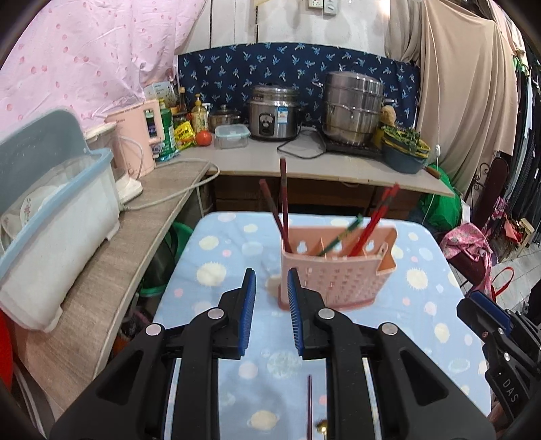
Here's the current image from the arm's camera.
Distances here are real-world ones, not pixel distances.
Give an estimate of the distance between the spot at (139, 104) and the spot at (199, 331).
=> Around 72.0 cm.
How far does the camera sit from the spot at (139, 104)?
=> It's about 49.7 cm away.
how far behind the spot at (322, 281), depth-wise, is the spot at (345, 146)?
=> Roughly 54.7 cm farther from the camera.
